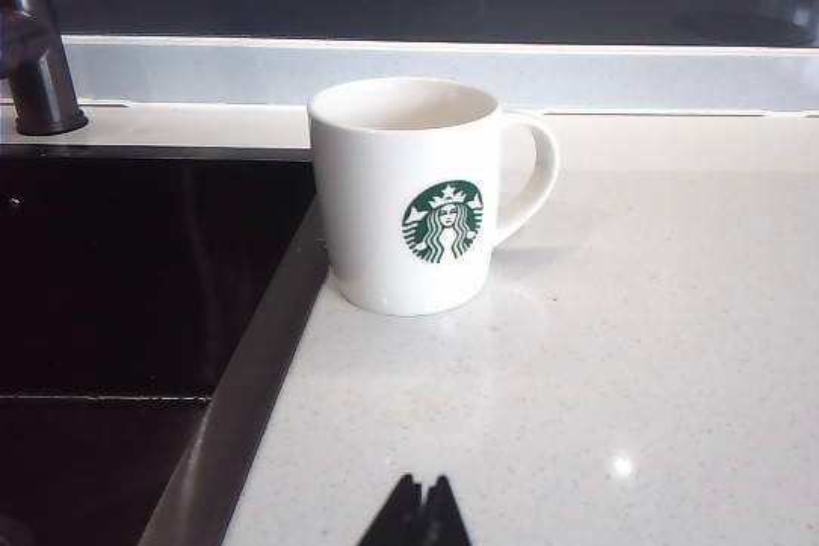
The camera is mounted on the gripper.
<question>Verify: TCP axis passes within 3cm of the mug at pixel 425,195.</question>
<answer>no</answer>
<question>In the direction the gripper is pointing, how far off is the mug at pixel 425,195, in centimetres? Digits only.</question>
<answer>18.5</answer>
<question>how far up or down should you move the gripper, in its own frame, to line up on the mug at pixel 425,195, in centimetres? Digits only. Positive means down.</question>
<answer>5.0</answer>
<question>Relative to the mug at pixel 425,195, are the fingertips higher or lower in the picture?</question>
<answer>lower</answer>
